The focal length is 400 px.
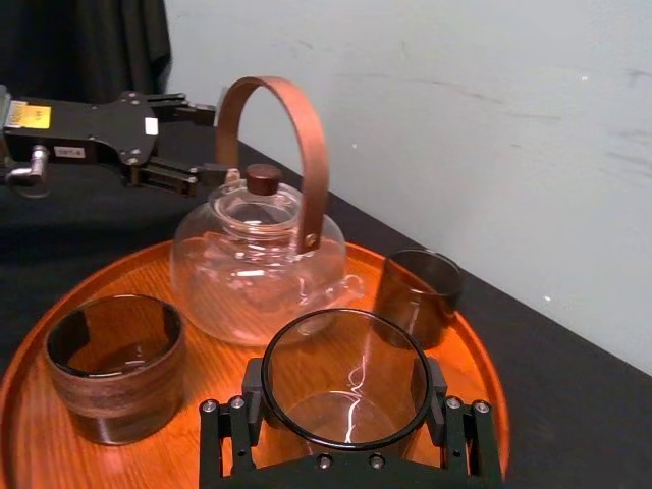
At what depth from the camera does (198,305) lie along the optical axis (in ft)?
0.946

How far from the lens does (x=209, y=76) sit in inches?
31.53

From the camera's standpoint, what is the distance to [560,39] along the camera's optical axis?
0.345m

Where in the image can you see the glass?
(346, 382)

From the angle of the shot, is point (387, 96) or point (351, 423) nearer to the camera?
point (351, 423)

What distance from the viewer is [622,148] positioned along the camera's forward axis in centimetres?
33.1

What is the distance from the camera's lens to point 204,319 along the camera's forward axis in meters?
0.290

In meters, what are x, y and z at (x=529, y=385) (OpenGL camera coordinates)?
(0.161, -0.108, -0.318)

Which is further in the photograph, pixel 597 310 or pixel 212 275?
pixel 597 310

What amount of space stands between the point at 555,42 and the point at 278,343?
1.176ft

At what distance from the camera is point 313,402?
19.5 centimetres

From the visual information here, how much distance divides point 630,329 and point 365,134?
0.364 meters

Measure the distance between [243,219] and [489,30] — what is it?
0.305 metres

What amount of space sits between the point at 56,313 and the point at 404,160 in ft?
1.293

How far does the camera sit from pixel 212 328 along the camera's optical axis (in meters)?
0.291

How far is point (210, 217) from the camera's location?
30.1 centimetres

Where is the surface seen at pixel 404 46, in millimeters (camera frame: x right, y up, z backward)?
(88, 235, -459)

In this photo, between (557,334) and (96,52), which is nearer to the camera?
(557,334)
